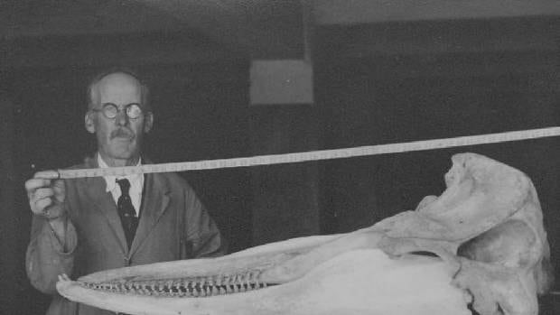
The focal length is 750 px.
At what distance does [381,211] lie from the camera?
8.10ft

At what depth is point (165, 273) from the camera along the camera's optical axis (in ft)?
6.95

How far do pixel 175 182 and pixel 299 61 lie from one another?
571 millimetres

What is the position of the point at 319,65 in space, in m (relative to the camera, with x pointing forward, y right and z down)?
(2.48, 0.13, -0.30)

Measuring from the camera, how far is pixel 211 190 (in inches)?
97.4

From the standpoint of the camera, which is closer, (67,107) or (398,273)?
(398,273)

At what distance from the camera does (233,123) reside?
248 cm

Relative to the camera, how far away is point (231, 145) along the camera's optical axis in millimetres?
2482

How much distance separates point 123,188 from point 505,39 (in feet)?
4.45

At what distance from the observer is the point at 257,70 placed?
2.49 m

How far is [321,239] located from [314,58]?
0.63 meters

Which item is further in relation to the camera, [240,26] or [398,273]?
[240,26]

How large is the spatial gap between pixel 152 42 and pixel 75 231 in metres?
0.67

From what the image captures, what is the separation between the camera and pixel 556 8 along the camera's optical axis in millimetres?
2506

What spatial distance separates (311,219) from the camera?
8.07ft

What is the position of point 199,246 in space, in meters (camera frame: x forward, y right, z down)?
(2.49, -0.27, 0.30)

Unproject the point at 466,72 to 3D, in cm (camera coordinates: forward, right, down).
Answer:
(250, 62, -28)

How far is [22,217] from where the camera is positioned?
248 cm

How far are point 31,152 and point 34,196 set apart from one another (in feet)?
0.51

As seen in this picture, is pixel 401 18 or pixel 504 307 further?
pixel 401 18

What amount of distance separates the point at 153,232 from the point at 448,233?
3.29 ft
